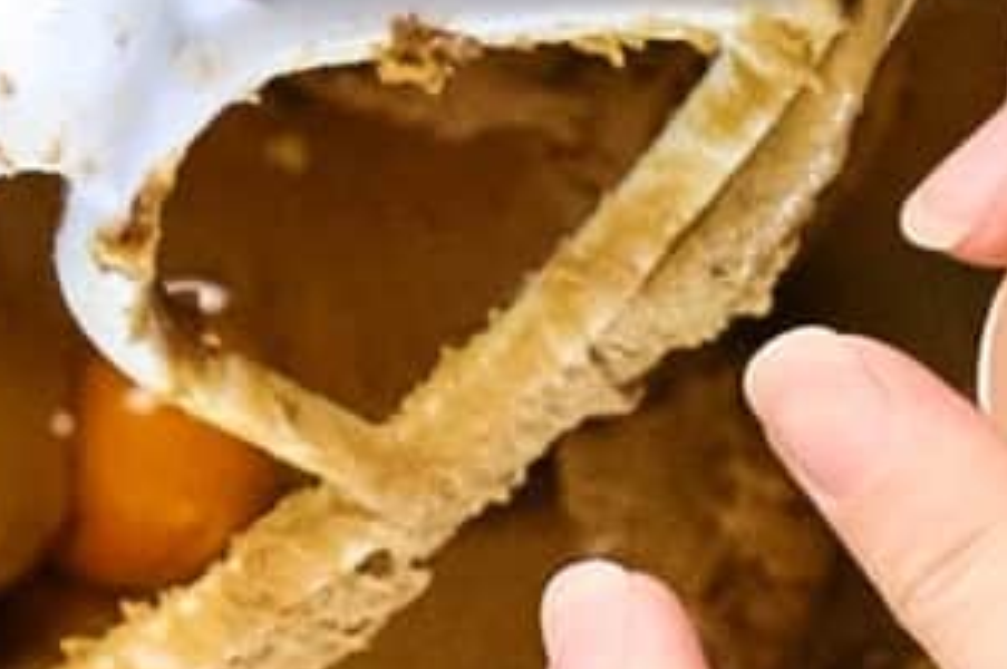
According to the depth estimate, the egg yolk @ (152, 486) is 0.556 meters from the camera.
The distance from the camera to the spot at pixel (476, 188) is 0.547 meters.
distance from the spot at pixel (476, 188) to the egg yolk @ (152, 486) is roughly 0.048 meters
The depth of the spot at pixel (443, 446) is 0.530 meters.
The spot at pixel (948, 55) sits 0.531 meters from the camera.
